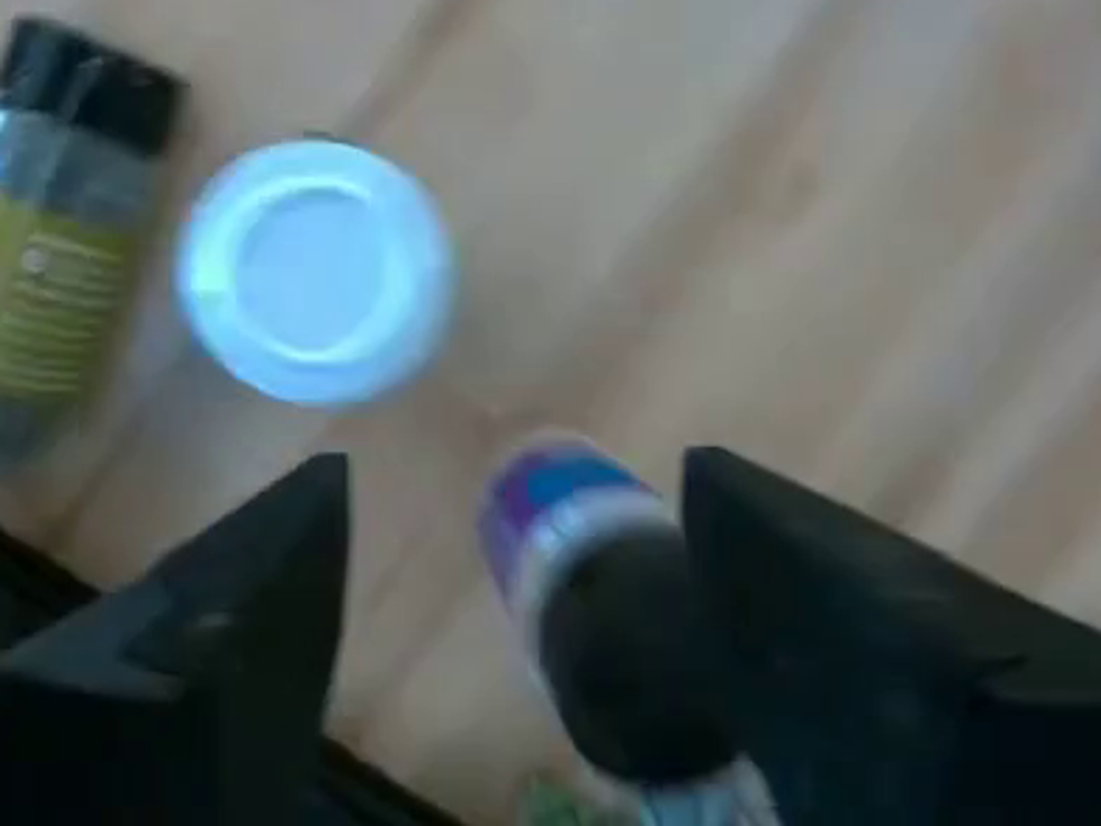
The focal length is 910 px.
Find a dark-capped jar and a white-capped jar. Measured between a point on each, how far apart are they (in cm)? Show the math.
Dark-capped jar: pixel (599, 619), depth ≈ 17.4 cm
White-capped jar: pixel (318, 268), depth ≈ 15.3 cm
Difference across the image ≈ 8.3 cm
Depth difference = 17.4 − 15.3 = 2.1 cm
Total distance = √(difference across the image² + depth difference²) = √(8.3² + 2.1²) = 8.6 cm
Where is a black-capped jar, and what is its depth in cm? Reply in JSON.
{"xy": [37, 237], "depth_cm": 21.3}
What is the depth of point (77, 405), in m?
0.262
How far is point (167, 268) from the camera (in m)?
0.259
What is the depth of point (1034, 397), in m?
0.283
